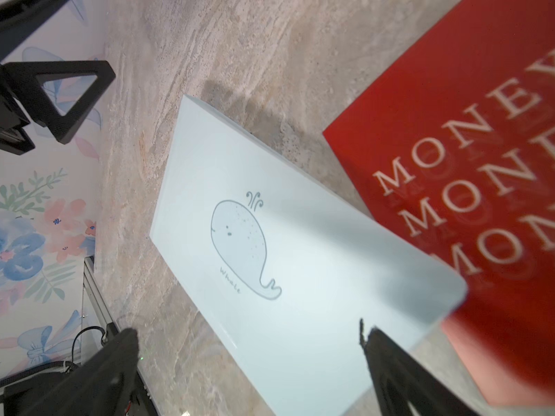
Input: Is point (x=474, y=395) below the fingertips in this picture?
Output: Yes.
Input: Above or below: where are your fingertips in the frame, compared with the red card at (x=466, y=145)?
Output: Below.
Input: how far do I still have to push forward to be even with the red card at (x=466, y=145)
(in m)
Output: 0.040 meters.
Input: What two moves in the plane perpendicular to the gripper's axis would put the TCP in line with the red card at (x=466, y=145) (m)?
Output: 0.090 meters right, then 0.066 meters up.
